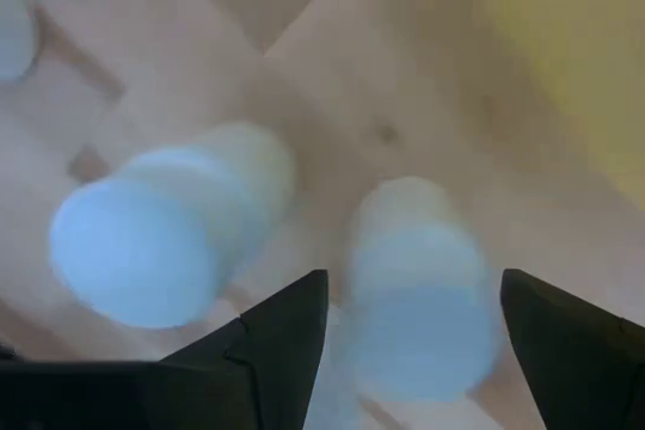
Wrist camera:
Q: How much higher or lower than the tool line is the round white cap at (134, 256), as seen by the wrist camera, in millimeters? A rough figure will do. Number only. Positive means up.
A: +20
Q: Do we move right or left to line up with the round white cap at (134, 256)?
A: left
